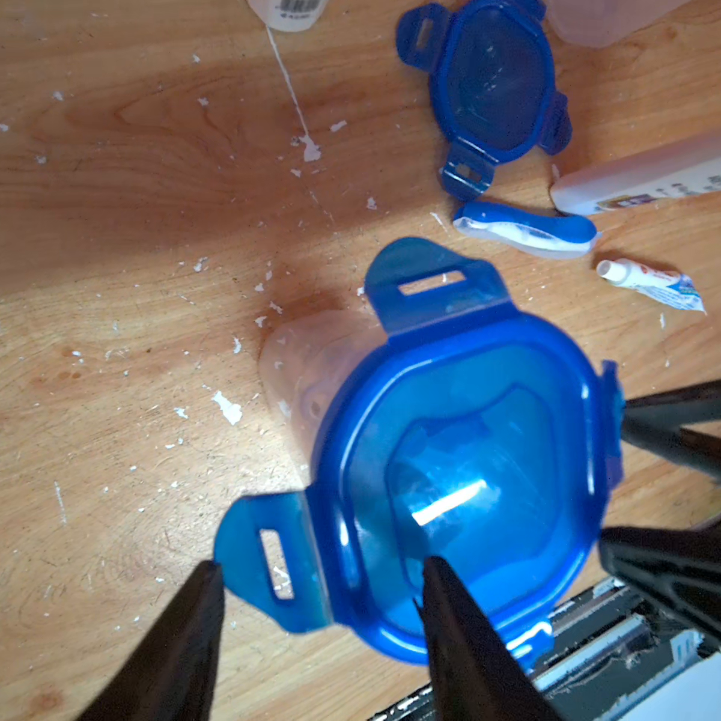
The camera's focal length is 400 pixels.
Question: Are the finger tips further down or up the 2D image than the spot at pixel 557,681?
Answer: up

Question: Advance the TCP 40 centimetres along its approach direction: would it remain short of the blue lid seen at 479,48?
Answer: nope

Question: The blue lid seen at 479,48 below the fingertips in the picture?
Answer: nope

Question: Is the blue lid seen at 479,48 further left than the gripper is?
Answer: nope

